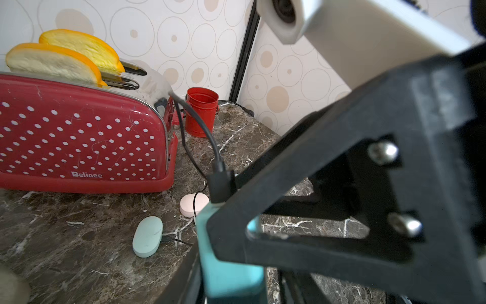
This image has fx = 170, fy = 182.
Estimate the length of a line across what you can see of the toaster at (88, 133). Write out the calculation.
Physical size ≈ 18.7 cm
Edges: (88, 83), (88, 193)
Size in the image = 193 − 83 = 110 px
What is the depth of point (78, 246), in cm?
26.7
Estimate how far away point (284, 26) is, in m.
0.090
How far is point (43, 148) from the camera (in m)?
0.253
